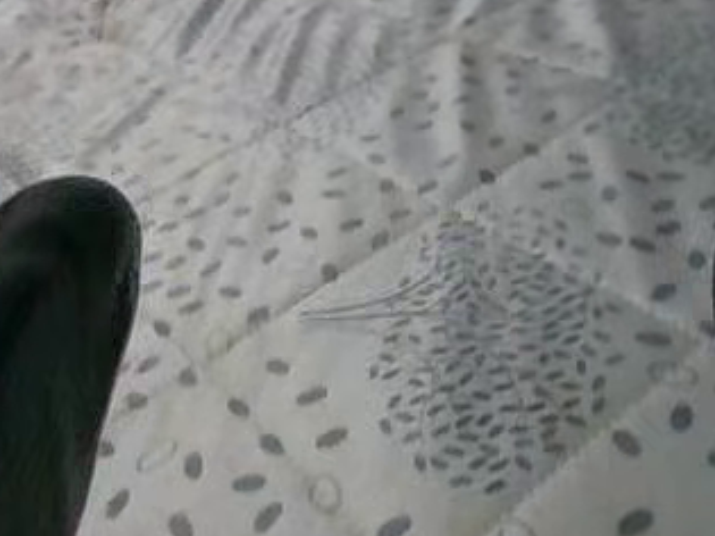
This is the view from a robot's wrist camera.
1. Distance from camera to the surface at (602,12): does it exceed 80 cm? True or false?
false
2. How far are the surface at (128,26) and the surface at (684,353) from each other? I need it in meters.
Best guess: 0.407 m.
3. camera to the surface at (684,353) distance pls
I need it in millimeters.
I'd say 250 mm.
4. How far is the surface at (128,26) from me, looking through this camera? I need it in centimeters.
It's 54.4 cm away.
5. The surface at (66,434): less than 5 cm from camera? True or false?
false
